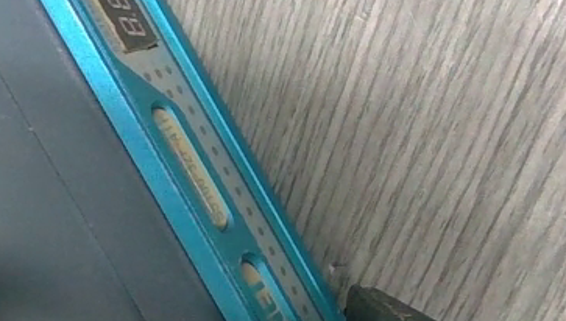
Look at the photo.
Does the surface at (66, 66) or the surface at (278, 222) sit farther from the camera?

The surface at (278, 222)

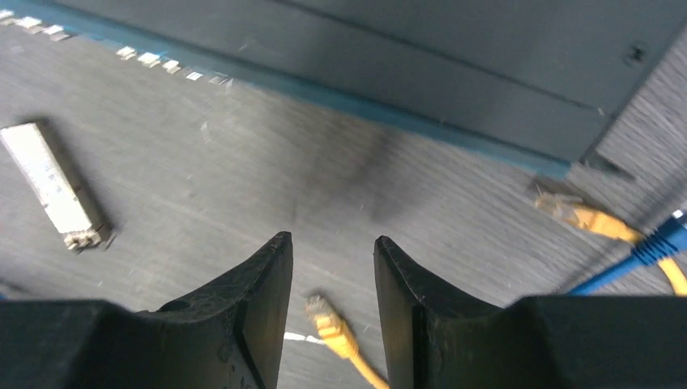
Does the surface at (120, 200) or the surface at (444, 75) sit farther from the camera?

The surface at (120, 200)

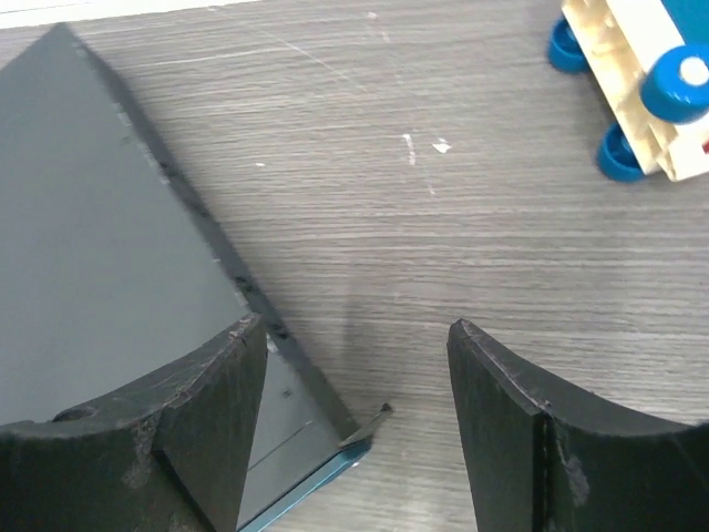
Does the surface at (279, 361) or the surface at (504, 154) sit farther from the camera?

The surface at (504, 154)

